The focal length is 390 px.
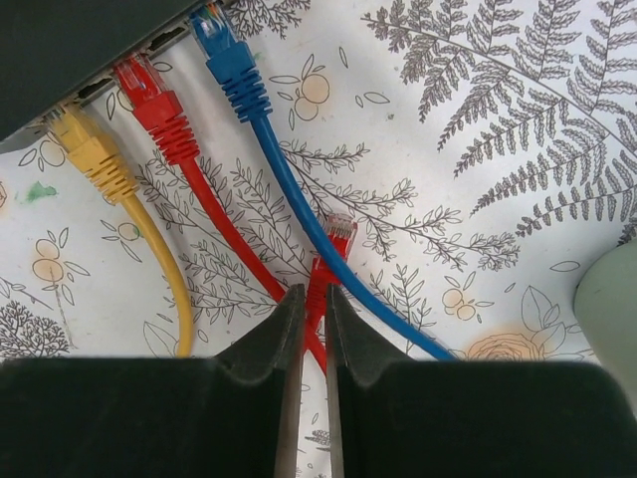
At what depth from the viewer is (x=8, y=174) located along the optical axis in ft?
0.49

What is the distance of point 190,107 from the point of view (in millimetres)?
140

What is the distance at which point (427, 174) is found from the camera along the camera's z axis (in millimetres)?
151

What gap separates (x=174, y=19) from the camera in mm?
108

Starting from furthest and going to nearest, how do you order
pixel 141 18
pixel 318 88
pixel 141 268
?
pixel 141 268, pixel 318 88, pixel 141 18

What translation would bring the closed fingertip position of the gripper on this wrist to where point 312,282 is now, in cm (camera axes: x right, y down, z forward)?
(-0.1, -0.3, 1.3)

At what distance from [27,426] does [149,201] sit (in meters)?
0.13

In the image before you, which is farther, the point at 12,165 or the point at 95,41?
the point at 12,165

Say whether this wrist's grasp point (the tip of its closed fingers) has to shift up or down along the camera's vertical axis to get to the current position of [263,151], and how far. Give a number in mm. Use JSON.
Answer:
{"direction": "up", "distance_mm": 53}

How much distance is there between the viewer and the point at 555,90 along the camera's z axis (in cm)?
13.9

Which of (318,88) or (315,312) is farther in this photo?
(315,312)

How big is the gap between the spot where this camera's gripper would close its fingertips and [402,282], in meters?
0.04

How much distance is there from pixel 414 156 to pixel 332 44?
0.162 feet

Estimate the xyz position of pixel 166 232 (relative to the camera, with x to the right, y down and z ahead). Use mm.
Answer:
(-62, -4, 159)

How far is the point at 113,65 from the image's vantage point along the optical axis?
114 mm

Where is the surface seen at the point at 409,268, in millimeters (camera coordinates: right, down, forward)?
(39, 11, 167)

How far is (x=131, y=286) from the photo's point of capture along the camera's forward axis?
0.17 metres

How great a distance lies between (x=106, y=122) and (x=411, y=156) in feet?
0.37

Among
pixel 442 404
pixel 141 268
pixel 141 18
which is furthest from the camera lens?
pixel 141 268

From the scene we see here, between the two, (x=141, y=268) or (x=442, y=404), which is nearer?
(x=442, y=404)

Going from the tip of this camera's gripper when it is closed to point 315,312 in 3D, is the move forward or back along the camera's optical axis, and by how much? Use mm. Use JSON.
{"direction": "forward", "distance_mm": 20}

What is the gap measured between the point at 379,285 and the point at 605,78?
0.11 meters

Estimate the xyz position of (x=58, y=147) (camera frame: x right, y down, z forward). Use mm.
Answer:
(-98, -36, 145)

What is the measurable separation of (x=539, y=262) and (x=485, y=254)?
2.5cm

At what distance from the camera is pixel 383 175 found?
0.15 meters

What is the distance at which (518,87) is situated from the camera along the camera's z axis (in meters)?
0.14

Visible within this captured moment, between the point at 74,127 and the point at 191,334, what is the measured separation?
95 millimetres
